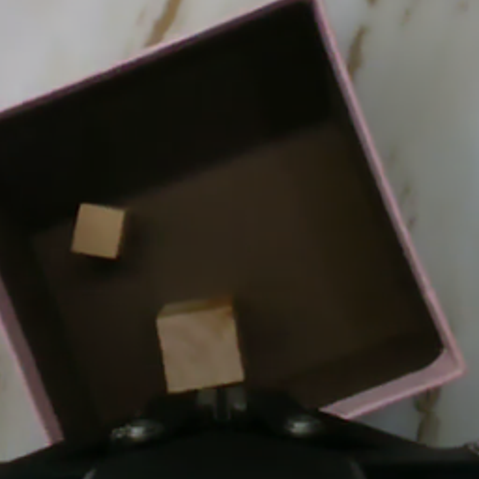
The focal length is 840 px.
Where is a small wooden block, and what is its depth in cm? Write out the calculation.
Location: (101, 219)
Edges: (95, 254), (103, 206)
Span in the image = sqrt((103 - 95)**2 + (254 - 206)**2) = 49 px
Physical span ~ 1.9 cm
Distance = focal length * physical span / span in the image = 840 * 1.9 / 49 = 32.6 cm
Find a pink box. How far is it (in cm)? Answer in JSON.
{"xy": [208, 135], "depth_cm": 35.8}
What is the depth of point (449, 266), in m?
0.361
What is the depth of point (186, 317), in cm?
33.1
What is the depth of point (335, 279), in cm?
35.9
